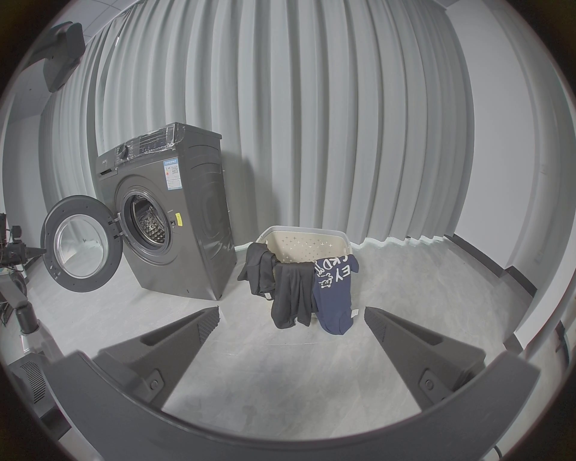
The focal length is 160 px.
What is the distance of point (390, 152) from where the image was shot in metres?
0.967

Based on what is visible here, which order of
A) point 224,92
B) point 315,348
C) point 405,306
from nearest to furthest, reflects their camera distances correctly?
point 315,348
point 405,306
point 224,92

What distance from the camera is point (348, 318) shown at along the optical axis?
505 millimetres

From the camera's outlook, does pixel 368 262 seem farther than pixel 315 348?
Yes

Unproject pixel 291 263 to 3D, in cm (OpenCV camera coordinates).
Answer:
(1.2, 12.0, 55.7)

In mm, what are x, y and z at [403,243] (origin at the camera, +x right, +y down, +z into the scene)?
(1081, 128, 1259)

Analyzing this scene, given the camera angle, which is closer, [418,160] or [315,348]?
[315,348]

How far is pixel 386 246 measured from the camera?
1238 millimetres

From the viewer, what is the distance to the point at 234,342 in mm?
559

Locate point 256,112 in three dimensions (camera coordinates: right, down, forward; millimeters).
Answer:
(-203, -739, 826)

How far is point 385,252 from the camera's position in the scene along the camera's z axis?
1147mm

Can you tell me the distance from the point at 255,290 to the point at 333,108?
46.30 inches

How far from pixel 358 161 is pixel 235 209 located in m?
0.963

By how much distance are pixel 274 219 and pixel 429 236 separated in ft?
5.106

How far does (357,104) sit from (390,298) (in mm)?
1259

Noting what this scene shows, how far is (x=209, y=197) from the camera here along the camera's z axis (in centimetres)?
69.0

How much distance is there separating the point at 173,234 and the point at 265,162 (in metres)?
0.727

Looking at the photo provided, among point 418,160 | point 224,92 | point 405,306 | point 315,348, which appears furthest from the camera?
point 418,160

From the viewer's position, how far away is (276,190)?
1.120 meters

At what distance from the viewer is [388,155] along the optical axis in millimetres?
984

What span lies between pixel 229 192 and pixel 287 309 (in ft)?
2.745

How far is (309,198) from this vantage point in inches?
43.58

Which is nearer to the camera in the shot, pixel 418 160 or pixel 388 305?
pixel 388 305
